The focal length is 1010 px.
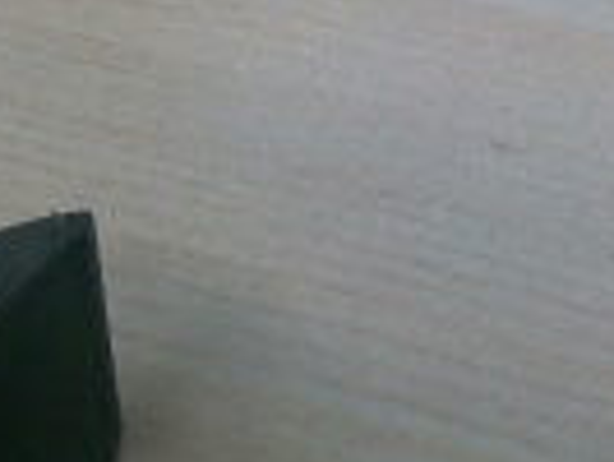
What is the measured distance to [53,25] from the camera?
12.5cm

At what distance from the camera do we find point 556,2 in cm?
11.5

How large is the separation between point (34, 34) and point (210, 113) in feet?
0.08

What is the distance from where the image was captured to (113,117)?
0.12 m

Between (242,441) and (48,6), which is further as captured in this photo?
(48,6)

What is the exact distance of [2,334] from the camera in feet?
0.24

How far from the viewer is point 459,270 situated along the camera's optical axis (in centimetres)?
10.3

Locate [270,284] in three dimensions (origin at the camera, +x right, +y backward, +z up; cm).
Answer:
(-0.3, -10.6, -0.5)

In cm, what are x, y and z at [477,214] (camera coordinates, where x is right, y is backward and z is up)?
(1.8, -10.5, 0.2)

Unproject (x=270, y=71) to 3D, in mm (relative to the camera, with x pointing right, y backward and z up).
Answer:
(-4, -117, 18)

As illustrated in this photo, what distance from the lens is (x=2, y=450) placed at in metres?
0.07

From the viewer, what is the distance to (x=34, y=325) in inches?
2.98

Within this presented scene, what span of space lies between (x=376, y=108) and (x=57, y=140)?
0.04m

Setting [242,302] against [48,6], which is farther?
[48,6]

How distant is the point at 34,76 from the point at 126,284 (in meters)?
0.03

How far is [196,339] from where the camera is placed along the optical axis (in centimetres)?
10.5

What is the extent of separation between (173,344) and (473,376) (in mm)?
30

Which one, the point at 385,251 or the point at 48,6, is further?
the point at 48,6

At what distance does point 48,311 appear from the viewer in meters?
0.08
